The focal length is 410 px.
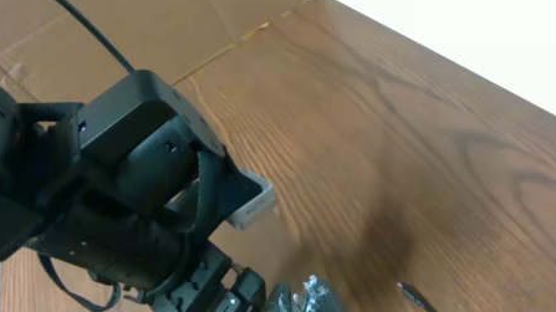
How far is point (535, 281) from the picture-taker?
377 mm

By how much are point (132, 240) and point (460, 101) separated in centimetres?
47.5

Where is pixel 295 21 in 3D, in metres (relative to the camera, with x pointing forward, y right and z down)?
(0.850, 0.037, -0.278)

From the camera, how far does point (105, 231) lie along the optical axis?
0.24m

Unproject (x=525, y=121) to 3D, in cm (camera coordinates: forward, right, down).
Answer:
(49.6, 31.1, -4.4)

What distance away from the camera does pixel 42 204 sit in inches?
8.04

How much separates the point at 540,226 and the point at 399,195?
15.3 cm

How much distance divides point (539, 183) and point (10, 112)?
49.0cm

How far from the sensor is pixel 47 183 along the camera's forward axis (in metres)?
0.20

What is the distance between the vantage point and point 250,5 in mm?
841

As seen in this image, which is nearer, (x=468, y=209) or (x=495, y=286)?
(x=495, y=286)

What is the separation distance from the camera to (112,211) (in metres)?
0.24

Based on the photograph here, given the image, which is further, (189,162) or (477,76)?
(477,76)

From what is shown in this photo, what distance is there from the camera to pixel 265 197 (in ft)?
1.06

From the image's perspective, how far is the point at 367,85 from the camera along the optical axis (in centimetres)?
64.7

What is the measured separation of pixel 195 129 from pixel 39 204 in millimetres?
88

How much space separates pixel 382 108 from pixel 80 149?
47.3 cm

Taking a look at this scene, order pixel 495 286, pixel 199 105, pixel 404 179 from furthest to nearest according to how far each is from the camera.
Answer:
pixel 199 105
pixel 404 179
pixel 495 286

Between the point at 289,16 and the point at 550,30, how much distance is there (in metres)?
0.54

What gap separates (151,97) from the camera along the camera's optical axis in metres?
0.21

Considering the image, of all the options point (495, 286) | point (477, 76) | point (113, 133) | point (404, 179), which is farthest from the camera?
point (477, 76)

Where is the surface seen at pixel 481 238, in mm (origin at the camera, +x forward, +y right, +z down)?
(423, 221, 89)

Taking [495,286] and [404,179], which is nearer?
[495,286]
